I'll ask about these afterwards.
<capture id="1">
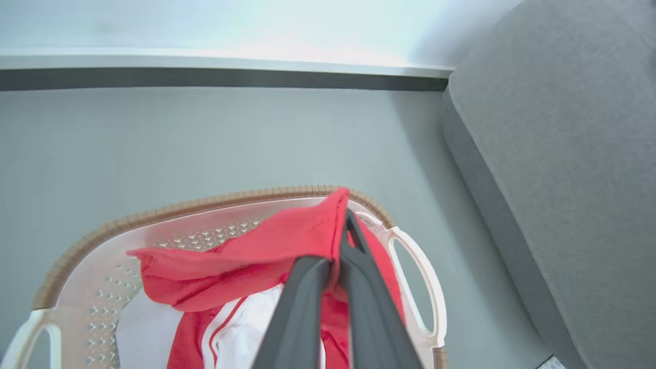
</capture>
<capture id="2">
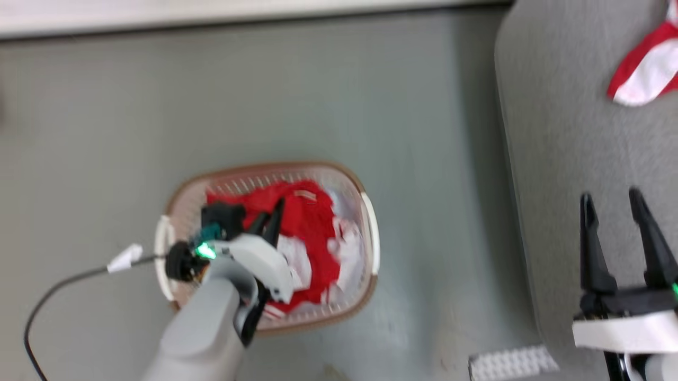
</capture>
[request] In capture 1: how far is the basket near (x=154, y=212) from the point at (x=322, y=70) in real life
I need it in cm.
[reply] 40.7 cm.
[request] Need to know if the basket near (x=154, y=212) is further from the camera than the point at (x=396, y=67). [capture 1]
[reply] Nope.
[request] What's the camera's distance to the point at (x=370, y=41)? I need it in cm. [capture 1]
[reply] 47.2 cm.
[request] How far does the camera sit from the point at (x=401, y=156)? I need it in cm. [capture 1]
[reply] 52.2 cm.
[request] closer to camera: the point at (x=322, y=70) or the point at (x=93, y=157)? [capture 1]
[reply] The point at (x=93, y=157).
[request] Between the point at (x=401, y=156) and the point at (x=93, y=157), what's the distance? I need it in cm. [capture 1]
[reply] 52.7 cm.
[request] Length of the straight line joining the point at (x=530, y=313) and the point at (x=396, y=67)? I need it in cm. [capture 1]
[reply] 52.9 cm.
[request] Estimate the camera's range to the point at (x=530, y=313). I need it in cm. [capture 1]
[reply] 40.6 cm.
